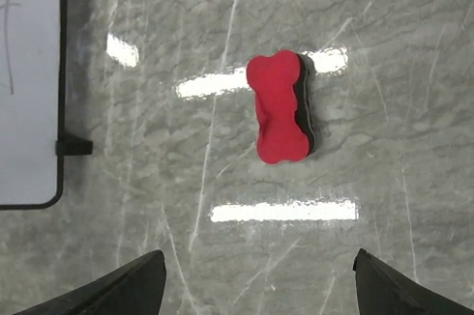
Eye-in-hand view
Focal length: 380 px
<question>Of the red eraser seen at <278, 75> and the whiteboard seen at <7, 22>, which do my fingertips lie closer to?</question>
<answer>red eraser</answer>
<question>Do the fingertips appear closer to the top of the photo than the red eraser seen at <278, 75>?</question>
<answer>no</answer>
